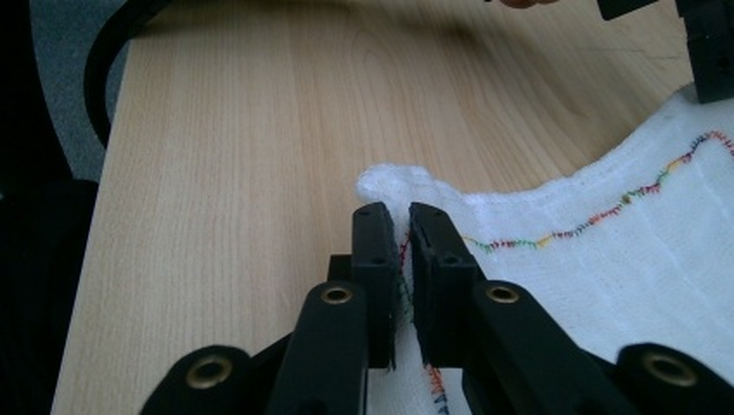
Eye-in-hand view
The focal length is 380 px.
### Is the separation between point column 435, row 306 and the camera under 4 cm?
nope

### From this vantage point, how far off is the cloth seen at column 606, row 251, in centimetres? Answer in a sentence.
Relative to the camera, the cloth seen at column 606, row 251 sits at a depth of 17.2 cm.

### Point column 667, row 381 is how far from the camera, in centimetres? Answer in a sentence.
Point column 667, row 381 has a depth from the camera of 5.1 cm.

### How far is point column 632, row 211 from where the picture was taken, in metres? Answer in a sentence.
In camera coordinates, point column 632, row 211 has a depth of 0.183 m.

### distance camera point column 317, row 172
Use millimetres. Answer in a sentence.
Point column 317, row 172 sits 174 mm from the camera.

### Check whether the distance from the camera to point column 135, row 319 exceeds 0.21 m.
nope

